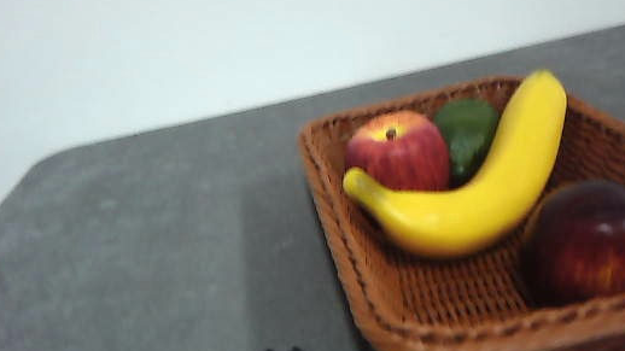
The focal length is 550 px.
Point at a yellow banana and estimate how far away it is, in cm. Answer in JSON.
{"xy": [450, 223], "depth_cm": 31.0}
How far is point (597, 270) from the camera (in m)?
0.253
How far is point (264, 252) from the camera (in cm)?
40.9
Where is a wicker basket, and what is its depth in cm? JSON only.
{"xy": [485, 347], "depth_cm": 20.7}
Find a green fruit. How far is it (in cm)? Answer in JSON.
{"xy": [466, 121], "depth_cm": 38.6}
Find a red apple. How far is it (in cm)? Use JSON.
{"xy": [399, 147], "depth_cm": 34.2}
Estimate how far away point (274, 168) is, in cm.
53.8
